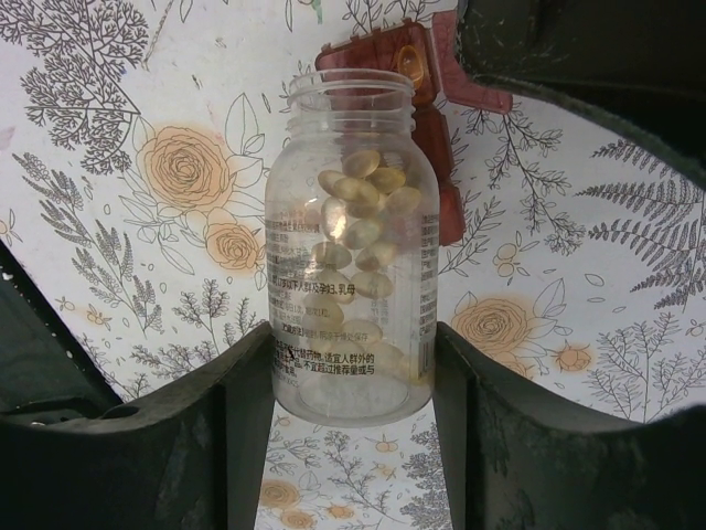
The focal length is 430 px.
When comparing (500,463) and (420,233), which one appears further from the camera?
(420,233)

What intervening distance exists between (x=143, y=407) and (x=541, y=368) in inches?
9.14

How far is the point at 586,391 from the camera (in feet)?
0.859

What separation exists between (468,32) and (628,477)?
9.1cm

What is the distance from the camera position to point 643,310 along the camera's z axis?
22.7cm

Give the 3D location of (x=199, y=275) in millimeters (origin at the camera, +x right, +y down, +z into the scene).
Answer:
(-82, 3, 223)

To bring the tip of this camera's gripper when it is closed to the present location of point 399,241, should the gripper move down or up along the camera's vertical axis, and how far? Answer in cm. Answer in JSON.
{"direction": "up", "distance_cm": 2.7}

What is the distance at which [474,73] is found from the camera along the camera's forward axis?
99mm

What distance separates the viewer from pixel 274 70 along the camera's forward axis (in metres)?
0.168

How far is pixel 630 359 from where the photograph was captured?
0.246 m

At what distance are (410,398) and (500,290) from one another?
0.120m

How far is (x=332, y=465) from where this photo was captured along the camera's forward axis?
0.311 meters

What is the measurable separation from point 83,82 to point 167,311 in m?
0.118

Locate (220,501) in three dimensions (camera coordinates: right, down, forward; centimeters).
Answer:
(-2.4, 4.1, 7.6)

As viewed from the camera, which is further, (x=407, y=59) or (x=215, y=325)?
(x=215, y=325)

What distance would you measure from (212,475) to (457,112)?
15.6 cm

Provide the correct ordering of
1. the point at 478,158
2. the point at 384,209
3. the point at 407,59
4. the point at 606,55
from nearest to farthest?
the point at 606,55, the point at 384,209, the point at 407,59, the point at 478,158

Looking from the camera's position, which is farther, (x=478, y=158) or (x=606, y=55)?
(x=478, y=158)

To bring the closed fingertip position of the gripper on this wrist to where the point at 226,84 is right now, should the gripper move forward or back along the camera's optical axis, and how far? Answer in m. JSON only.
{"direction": "forward", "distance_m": 0.022}

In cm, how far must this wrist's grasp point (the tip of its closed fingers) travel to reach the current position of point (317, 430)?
16.7

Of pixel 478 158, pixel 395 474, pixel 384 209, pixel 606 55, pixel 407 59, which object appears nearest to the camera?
pixel 606 55

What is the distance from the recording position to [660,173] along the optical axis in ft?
0.611

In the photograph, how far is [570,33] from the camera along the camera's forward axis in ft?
0.221

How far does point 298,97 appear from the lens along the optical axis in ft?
0.372

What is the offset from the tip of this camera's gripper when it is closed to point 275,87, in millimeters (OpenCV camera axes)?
(-31, -92, 22)

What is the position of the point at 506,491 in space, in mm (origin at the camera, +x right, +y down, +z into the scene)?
(23, 34, 65)

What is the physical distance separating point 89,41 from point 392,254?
0.490 ft
